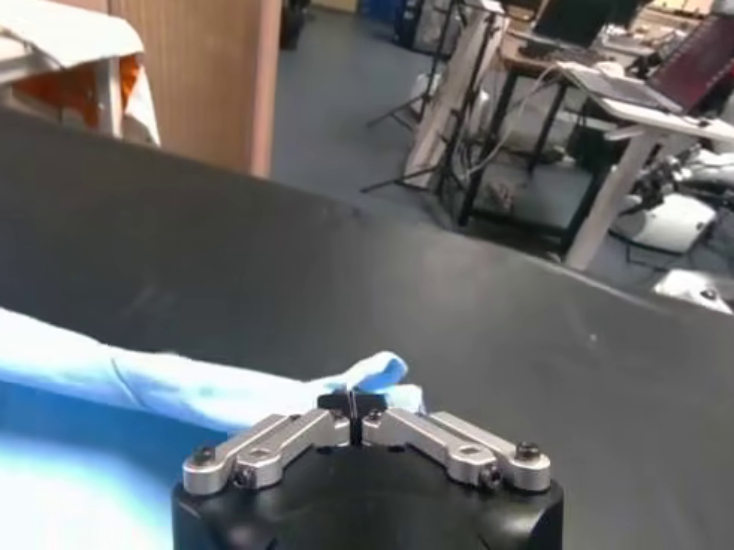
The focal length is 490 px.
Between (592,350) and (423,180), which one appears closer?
(592,350)

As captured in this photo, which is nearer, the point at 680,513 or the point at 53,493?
the point at 53,493

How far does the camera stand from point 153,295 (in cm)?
37.5

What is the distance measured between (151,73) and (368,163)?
1363mm

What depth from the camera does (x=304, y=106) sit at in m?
3.440

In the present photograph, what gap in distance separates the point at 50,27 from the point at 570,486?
1.138 metres

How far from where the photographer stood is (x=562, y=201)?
301.8 cm

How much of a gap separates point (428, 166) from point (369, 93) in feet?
5.720

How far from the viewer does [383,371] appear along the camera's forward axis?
257 mm

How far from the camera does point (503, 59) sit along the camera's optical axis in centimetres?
200.6

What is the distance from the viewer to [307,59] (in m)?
4.521

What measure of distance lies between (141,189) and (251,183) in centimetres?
12.1

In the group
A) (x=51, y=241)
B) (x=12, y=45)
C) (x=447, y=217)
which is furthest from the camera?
(x=447, y=217)

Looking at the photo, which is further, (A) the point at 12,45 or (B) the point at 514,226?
(B) the point at 514,226

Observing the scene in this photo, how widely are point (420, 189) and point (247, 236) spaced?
223.8cm

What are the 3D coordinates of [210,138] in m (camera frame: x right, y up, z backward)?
(-0.640, 0.556, -1.963)

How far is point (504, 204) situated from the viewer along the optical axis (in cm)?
272.2

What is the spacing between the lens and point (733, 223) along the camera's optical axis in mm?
2971

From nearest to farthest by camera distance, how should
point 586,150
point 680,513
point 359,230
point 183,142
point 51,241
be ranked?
point 680,513, point 51,241, point 359,230, point 183,142, point 586,150

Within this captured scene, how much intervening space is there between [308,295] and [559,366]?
21.4cm

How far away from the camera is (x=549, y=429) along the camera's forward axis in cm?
35.5

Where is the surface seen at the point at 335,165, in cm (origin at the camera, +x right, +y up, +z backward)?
(-17.9, 60.9, -274.1)

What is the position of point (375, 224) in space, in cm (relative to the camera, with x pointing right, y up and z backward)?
(0.9, 5.4, -53.6)
